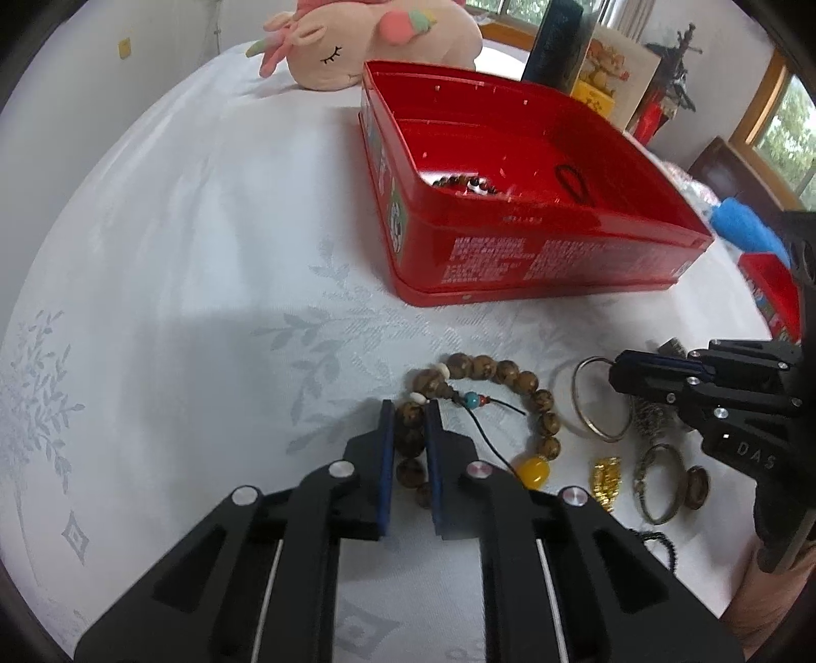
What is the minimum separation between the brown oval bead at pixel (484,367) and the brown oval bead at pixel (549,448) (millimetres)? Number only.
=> 37
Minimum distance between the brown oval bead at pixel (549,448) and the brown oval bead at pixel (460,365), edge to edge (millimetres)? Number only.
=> 44
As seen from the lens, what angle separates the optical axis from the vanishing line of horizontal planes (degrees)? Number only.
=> 61
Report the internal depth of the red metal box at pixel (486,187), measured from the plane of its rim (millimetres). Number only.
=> 66
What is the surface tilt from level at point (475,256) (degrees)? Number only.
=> 90
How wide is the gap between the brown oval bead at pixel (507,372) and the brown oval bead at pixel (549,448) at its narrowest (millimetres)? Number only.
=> 29
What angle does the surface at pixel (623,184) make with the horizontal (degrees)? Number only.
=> 84
